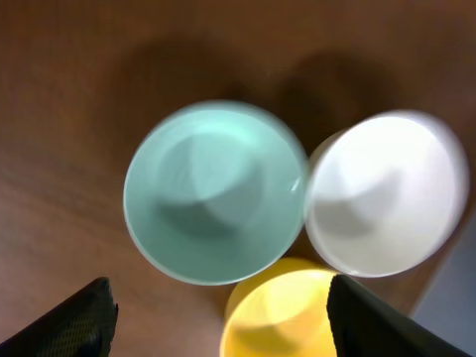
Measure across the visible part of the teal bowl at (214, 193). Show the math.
Physical size ≈ 12.0 cm
Opposite edges: (125, 186), (303, 199)
Apparent size = √((303 - 125)² + (199 - 186)²) = 178 px
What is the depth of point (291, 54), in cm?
25.1
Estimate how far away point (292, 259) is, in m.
0.276
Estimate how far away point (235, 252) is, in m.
0.249
